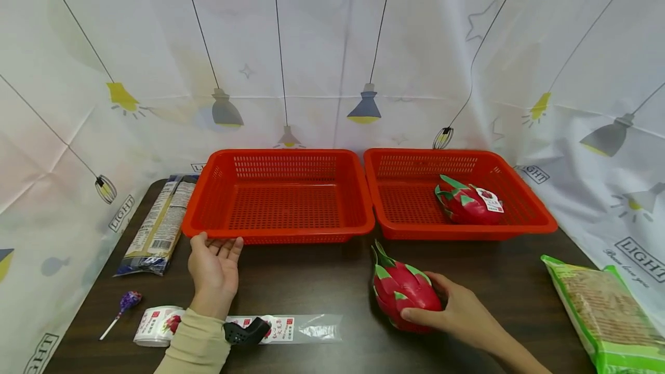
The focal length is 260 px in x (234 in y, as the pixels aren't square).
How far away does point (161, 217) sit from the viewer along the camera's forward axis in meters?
0.569

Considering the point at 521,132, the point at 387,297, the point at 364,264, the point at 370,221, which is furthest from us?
the point at 521,132

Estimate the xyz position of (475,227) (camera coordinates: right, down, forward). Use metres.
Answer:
(0.290, 0.083, 0.488)

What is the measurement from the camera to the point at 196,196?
0.510m

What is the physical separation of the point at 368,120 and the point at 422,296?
0.402 m

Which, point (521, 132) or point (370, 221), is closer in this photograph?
point (370, 221)

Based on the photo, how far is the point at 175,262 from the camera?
0.537 m

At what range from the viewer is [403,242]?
1.990ft

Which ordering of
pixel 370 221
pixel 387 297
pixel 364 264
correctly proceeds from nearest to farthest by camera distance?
pixel 387 297
pixel 370 221
pixel 364 264

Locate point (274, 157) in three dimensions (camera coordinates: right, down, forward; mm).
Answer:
(-127, -87, 654)

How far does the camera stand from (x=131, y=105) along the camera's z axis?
0.523 meters

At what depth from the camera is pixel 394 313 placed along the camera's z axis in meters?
0.393

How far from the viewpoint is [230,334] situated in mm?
351

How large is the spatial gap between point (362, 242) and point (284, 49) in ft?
1.467

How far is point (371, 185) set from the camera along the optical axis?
1.774ft

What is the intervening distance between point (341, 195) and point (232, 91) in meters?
0.343

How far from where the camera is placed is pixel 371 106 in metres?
0.546

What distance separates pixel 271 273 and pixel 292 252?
64 millimetres

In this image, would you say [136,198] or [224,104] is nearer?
[224,104]

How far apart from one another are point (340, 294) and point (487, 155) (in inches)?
20.03

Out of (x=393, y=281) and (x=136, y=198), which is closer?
(x=393, y=281)

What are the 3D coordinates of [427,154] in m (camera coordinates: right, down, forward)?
(0.264, -0.095, 0.649)

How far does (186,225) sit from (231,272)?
5.10 inches
